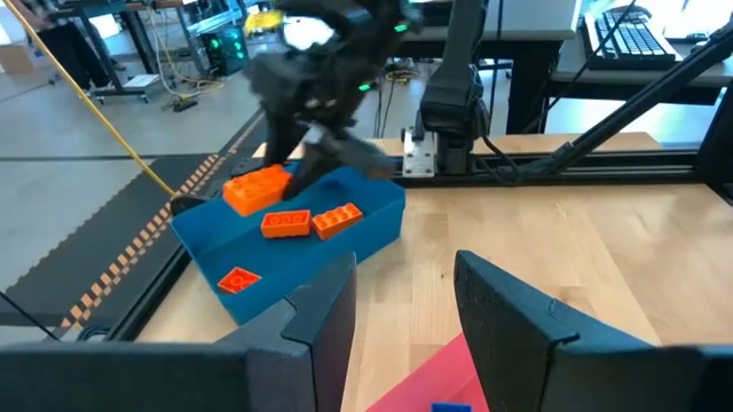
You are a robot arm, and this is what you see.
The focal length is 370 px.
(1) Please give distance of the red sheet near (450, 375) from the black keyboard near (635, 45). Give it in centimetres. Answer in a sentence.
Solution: A string stretched from the red sheet near (450, 375) to the black keyboard near (635, 45) would measure 84.5 cm.
